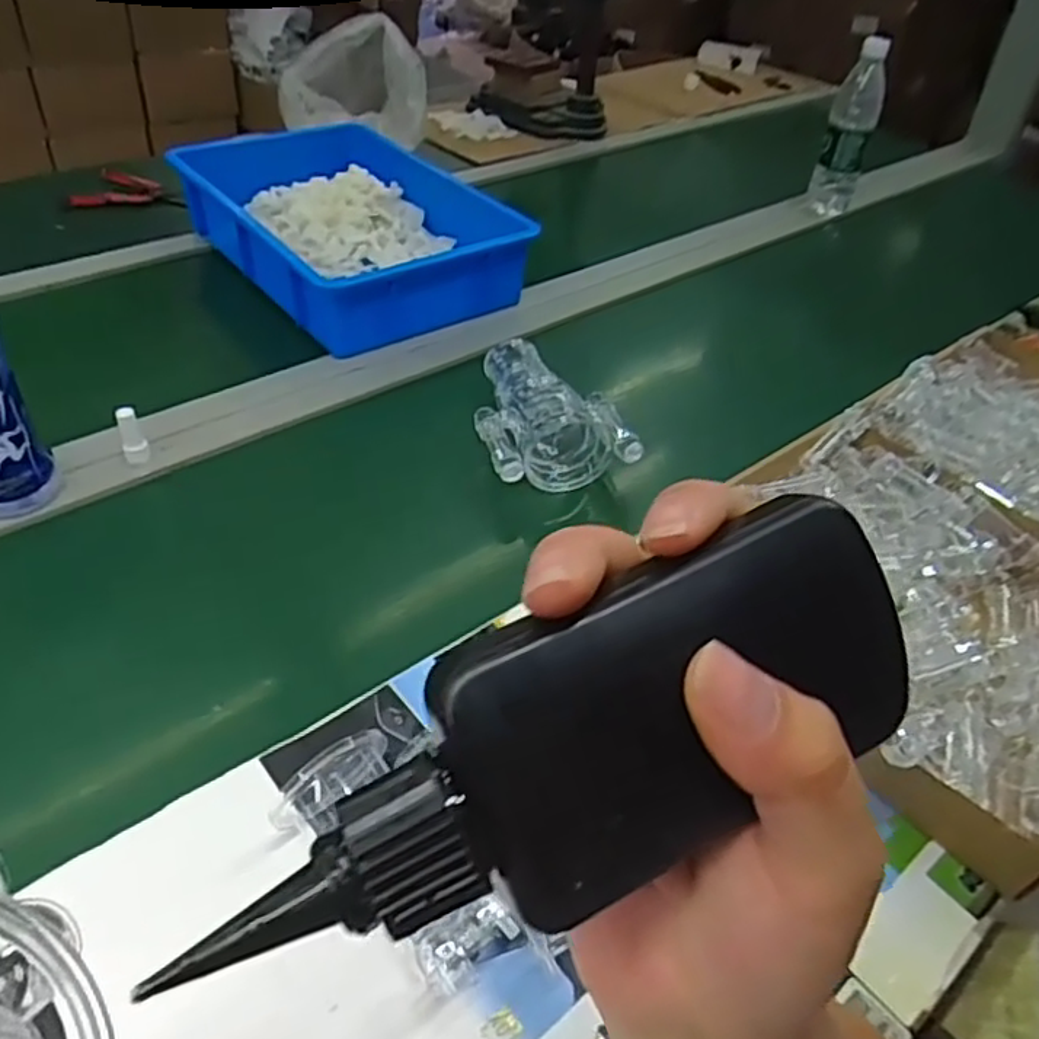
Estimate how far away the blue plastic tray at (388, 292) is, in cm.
99.0
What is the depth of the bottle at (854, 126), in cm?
122.0
